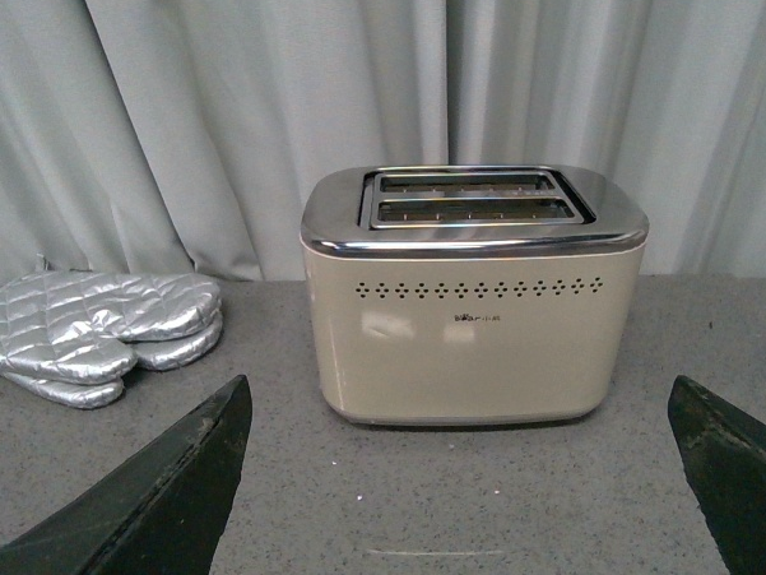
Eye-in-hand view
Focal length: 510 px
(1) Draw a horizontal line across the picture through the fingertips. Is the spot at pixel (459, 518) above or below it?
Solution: Below.
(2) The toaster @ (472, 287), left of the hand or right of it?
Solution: Right.
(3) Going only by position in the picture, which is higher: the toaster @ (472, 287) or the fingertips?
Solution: The toaster @ (472, 287).
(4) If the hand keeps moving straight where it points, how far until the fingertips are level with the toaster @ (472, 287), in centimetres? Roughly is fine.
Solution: 22 centimetres.
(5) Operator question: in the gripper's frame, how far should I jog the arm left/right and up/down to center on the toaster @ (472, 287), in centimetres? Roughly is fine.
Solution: Right by 3 centimetres; down by 11 centimetres.
